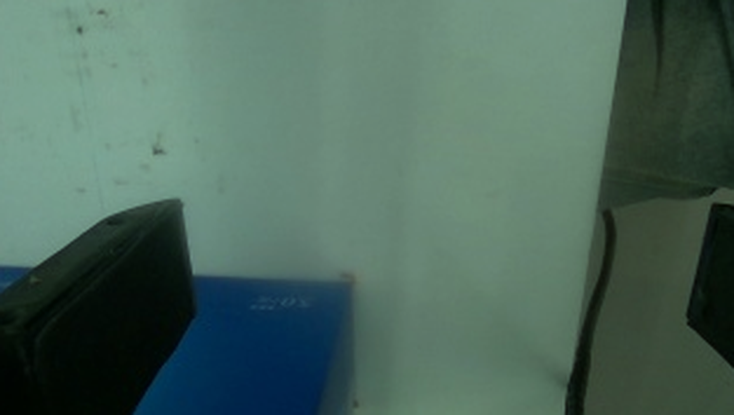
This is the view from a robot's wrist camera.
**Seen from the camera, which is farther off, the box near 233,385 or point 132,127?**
Point 132,127 is the farther one.

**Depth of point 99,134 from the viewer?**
Looks like 31 cm.

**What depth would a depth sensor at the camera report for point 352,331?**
The depth is 33 cm.

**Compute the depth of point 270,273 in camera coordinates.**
About 32 cm.

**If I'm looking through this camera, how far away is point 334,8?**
Maybe 27 cm.

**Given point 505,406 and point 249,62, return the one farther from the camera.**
Point 505,406 lies farther out.

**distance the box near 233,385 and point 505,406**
It comes to 20 cm.

